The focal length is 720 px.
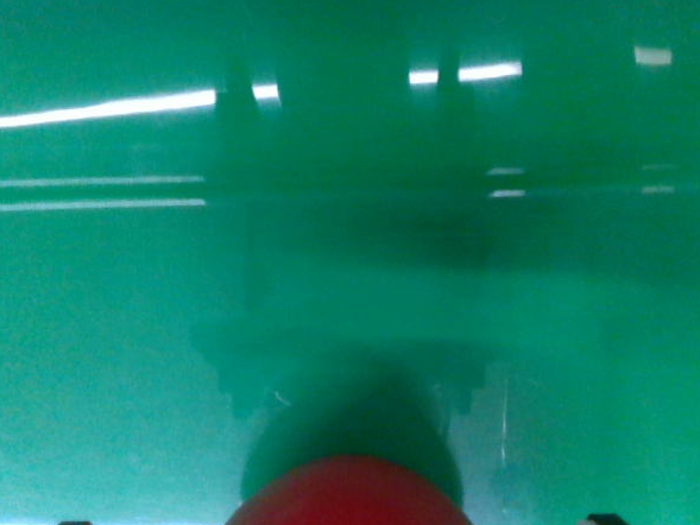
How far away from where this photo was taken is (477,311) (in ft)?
0.692

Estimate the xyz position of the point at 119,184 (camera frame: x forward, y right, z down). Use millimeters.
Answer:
(208, -66, -22)

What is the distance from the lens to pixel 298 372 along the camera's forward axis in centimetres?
21.2

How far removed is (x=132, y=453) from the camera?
214 mm

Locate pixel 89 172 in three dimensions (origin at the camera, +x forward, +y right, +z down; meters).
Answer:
(0.208, -0.074, -0.026)

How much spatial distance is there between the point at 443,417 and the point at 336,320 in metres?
0.043

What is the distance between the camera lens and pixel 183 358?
8.35 inches

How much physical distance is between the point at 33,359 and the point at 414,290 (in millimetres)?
113

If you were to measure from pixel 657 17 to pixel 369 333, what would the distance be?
11.9cm

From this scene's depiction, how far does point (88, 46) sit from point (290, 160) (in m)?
0.064

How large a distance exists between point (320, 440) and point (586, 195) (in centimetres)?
10.4

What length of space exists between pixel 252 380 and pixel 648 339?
11.5 centimetres

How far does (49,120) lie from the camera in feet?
0.679

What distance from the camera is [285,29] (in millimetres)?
204

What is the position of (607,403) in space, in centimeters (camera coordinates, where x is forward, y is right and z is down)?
(21.2, 7.5, 4.1)

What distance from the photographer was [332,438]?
214mm

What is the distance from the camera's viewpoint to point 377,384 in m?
0.213

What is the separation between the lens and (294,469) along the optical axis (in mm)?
194
